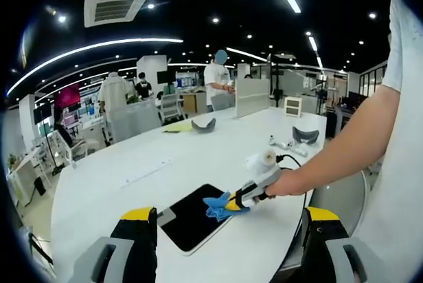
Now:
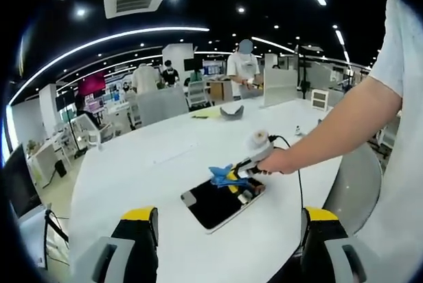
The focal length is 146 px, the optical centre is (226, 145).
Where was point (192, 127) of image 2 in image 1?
[165, 141]
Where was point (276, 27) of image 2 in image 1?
[249, 37]
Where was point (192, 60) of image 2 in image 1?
[165, 73]
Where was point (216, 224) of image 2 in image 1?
[195, 244]
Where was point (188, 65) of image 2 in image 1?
[161, 78]
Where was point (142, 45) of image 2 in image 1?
[117, 56]
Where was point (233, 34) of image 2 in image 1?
[207, 45]
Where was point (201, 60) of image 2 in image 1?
[174, 73]
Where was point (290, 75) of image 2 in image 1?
[263, 84]
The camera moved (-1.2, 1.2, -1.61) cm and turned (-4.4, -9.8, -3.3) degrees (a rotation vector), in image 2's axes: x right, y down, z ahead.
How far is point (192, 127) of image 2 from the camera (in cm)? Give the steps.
In image 1: (165, 141)
Lens distortion: too large to triangulate
Depth by eye ≈ 95.0 cm
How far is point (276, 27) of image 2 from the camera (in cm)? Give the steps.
In image 1: (249, 37)
Lens distortion: too large to triangulate
Depth by eye ≈ 343.4 cm
